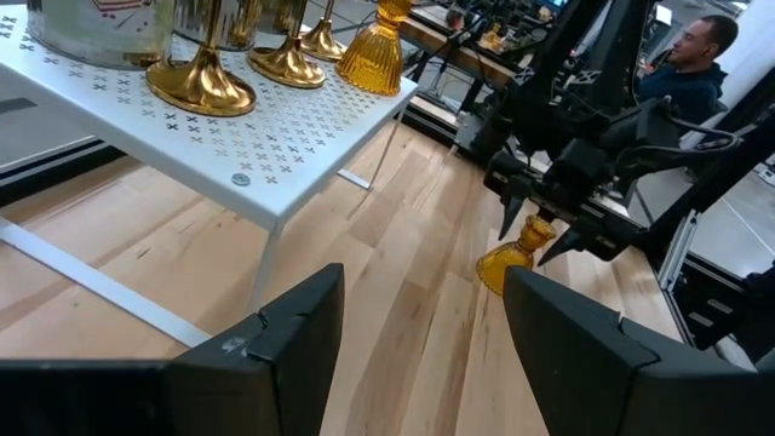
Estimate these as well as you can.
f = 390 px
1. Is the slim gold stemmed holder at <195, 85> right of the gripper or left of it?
left
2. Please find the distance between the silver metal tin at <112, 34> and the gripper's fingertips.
250 millimetres
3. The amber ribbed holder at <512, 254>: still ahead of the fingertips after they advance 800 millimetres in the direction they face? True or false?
false
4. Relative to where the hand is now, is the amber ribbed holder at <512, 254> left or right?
right
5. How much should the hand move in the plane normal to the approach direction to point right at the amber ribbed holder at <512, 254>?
right 140 millimetres and down 148 millimetres
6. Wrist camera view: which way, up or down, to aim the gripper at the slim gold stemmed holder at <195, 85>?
up
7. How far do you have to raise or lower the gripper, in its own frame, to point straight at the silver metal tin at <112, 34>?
up 81 millimetres
